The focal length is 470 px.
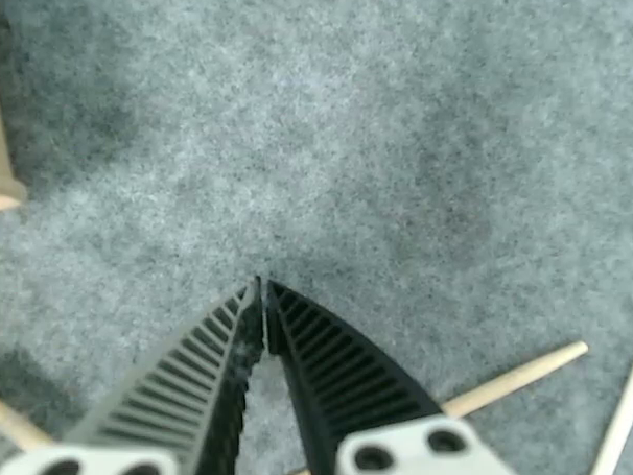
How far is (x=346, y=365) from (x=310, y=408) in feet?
0.043

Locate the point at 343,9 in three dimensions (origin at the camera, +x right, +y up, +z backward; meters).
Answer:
(0.007, 0.062, -0.128)

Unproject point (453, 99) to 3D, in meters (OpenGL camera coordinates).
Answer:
(0.040, 0.040, -0.138)

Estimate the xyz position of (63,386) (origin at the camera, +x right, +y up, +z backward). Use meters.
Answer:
(-0.068, -0.040, -0.127)

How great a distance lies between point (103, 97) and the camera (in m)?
0.119

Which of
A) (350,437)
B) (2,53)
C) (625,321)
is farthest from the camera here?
(625,321)

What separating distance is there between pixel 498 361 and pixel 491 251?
3.7 cm

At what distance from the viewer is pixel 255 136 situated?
5.04 inches

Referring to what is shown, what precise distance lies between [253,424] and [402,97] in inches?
4.11

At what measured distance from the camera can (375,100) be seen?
133 millimetres

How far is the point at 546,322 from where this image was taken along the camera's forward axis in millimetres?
156

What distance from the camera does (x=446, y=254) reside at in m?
0.144

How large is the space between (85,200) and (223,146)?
38 millimetres

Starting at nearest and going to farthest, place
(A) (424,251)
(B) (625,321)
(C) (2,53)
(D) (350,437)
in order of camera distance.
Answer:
(D) (350,437) < (C) (2,53) < (A) (424,251) < (B) (625,321)

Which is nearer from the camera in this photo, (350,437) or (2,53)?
(350,437)

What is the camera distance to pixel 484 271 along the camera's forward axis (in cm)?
14.8

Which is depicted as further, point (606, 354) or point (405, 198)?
point (606, 354)

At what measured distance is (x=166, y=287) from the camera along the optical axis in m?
0.129

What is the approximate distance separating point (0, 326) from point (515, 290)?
0.487ft

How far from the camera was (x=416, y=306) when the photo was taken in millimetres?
145

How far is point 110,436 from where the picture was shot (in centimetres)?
7.7

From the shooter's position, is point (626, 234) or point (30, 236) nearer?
point (30, 236)
